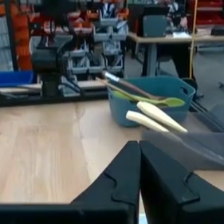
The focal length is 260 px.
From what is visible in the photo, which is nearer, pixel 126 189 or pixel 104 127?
pixel 126 189

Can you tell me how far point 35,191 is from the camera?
415mm

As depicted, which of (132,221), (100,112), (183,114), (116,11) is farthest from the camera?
(116,11)

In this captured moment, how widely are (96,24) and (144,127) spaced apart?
190.8 cm

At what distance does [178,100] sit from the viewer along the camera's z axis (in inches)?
25.29

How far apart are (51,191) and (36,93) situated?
0.406m

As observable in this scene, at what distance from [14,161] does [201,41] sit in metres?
2.239

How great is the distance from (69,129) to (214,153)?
0.318 metres

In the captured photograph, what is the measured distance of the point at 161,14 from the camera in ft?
7.345

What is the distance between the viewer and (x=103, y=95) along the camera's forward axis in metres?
0.766

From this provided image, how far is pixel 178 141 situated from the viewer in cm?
44.4

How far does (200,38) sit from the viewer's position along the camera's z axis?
7.646 feet

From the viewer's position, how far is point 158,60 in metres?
2.489

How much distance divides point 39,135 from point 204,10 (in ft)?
15.928

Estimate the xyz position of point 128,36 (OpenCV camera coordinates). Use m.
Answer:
(0.142, -0.676, 2.287)

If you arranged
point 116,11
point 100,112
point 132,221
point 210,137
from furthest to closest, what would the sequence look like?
point 116,11 > point 100,112 > point 210,137 > point 132,221

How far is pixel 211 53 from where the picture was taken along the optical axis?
509.3 cm

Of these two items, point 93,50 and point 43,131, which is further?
point 93,50

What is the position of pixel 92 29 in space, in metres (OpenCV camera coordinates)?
(-0.172, -0.714, 2.205)

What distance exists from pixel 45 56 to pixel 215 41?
219.0 cm

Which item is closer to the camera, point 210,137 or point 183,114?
point 210,137

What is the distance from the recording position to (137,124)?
0.611m

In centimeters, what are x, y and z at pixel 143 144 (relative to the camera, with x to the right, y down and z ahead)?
(1.2, 1.3, 10.1)
